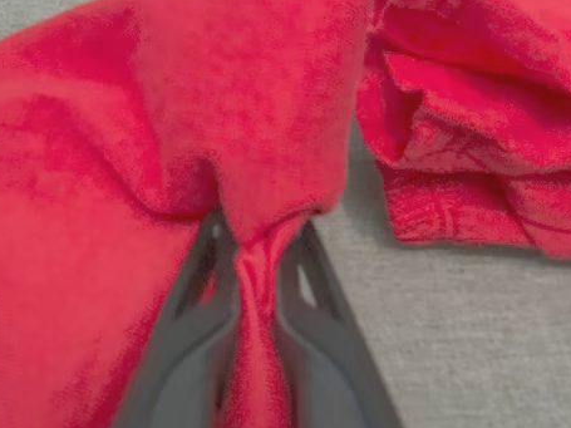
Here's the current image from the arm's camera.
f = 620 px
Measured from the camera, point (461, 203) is 0.160 meters away.
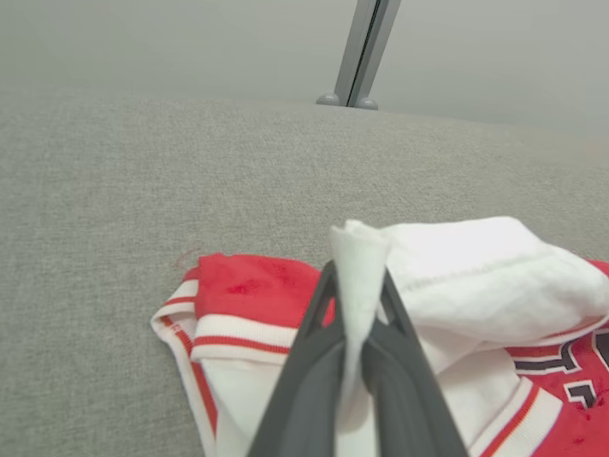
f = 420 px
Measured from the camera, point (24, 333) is 0.174 meters away.
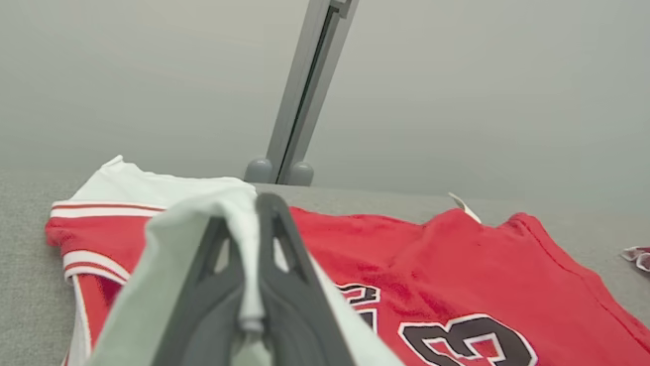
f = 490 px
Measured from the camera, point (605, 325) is 0.374 meters away.
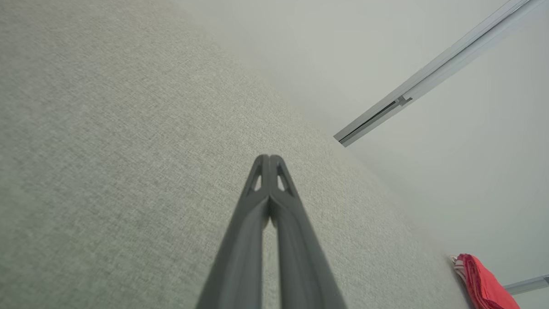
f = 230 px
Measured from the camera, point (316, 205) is 0.254 meters away.
